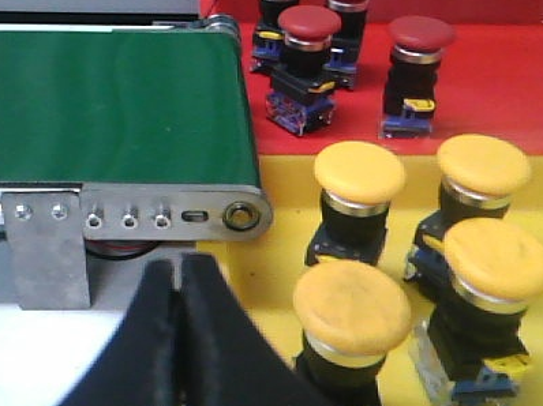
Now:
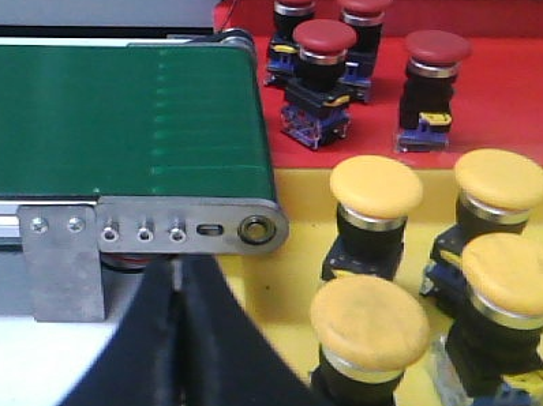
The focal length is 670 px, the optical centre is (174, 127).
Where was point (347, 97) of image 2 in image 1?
[332, 83]
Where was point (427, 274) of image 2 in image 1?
[410, 259]
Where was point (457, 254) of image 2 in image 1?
[440, 239]
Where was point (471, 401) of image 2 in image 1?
[452, 385]
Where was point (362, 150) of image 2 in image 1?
[346, 136]
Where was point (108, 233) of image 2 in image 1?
[92, 220]
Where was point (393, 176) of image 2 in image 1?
[377, 162]
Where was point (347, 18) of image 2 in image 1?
[332, 4]
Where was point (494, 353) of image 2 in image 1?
[475, 337]
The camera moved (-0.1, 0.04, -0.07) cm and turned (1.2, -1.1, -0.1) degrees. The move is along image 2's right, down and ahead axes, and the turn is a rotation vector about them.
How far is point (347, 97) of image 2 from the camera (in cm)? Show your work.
Match in image 1: (332, 83)
Lens distortion: small
Without the rotation = (332, 83) rotated by (-1.2, 1.1, 0.1) degrees = (346, 97)
Shift in x = 346 - 347 = -1 px, too small to triangulate
Depth by eye ≈ 42.4 cm
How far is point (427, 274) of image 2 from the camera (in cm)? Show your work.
Match in image 1: (410, 259)
Lens distortion: small
Without the rotation = (410, 259) rotated by (-1.2, 1.1, 0.1) degrees = (425, 275)
Shift in x = 425 - 427 = -2 px, too small to triangulate
Depth by eye ≈ 32.4 cm
